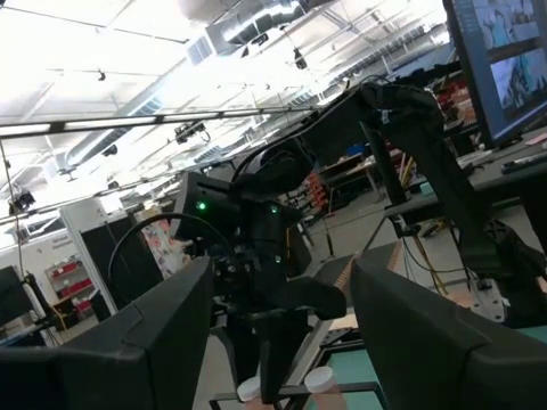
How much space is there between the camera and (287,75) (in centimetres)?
505.0

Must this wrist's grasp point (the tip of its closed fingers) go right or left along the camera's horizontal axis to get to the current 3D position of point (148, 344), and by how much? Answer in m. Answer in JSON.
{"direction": "left", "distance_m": 0.023}

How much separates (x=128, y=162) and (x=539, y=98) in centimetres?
462.5

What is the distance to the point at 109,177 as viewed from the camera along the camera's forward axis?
474.0 centimetres

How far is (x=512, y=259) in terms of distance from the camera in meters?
0.588

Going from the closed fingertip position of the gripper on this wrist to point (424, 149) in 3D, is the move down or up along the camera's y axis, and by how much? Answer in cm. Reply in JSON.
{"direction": "up", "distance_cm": 10.1}

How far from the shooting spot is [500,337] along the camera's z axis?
0.209 feet

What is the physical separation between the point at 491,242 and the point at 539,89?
0.776m

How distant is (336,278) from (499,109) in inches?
116.19

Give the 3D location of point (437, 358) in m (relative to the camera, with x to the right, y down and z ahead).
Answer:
(0.029, 0.027, 0.067)

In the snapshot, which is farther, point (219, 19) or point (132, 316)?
point (219, 19)

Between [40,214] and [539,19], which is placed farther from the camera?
[40,214]

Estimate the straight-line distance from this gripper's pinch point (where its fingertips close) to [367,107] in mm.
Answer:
443

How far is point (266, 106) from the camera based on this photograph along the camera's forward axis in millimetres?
5214

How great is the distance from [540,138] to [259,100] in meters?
4.325

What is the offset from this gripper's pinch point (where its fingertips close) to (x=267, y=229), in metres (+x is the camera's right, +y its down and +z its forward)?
(-0.011, 0.008, 0.310)

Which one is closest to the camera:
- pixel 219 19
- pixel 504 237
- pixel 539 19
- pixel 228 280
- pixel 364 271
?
pixel 364 271

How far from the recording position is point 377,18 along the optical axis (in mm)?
4613

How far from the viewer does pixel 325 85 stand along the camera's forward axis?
5167 mm

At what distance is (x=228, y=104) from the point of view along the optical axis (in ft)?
16.424

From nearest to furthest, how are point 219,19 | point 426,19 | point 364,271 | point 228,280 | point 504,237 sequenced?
point 364,271 < point 228,280 < point 504,237 < point 219,19 < point 426,19

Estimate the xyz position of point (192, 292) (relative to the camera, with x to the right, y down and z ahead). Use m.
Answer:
(-0.018, 0.019, 0.079)

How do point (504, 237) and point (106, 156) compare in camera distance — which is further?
point (106, 156)

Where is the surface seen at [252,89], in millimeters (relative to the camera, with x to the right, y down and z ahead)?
(-301, -1594, 5091)

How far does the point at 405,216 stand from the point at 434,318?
1.127 m

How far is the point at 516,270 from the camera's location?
588mm

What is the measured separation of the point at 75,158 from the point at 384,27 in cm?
423.1
